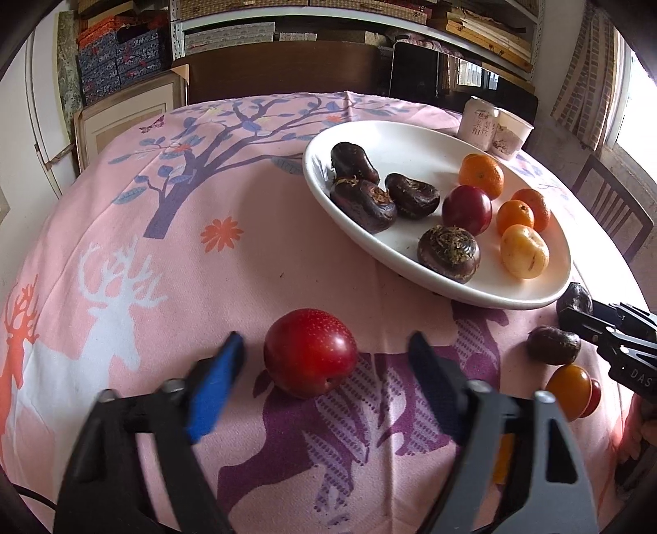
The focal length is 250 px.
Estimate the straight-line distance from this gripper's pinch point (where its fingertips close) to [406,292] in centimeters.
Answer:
5.8

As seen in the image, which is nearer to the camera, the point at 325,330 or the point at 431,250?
the point at 325,330

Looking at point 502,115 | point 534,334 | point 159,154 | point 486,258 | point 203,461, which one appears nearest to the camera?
point 203,461

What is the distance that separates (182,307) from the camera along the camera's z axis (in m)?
0.132

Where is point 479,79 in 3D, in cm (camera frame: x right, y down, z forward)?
(142.0, -176.0, 148.9)

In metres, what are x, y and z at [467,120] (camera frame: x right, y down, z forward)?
(0.239, -0.251, 0.322)

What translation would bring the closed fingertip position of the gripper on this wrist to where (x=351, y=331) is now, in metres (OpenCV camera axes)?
(0.014, -0.002, 0.002)

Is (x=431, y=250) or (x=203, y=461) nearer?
(x=203, y=461)

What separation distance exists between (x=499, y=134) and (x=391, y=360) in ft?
1.441

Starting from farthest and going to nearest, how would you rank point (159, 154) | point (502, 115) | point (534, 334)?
point (502, 115) → point (159, 154) → point (534, 334)

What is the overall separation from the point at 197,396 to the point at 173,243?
0.135 metres

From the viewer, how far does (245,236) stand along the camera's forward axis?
0.557 ft

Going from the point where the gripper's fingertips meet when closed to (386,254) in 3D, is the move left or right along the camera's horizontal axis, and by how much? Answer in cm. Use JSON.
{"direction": "right", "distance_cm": 3.0}

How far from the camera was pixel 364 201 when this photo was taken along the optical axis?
0.147 m

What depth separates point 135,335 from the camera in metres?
0.116

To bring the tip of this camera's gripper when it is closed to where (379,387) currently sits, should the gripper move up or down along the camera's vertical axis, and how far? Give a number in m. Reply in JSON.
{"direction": "down", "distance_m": 0.023}

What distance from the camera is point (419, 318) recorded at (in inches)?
5.47

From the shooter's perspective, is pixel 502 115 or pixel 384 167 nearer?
pixel 384 167

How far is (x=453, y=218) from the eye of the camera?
0.531 feet

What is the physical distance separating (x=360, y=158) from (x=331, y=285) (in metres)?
0.094

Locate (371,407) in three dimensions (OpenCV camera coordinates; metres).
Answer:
(0.022, 0.066, 0.107)

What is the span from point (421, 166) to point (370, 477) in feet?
0.915

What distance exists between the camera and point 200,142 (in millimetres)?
276

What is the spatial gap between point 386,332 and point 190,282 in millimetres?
121

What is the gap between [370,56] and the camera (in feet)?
2.565

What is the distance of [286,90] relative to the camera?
0.861 meters

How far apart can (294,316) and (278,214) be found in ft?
0.353
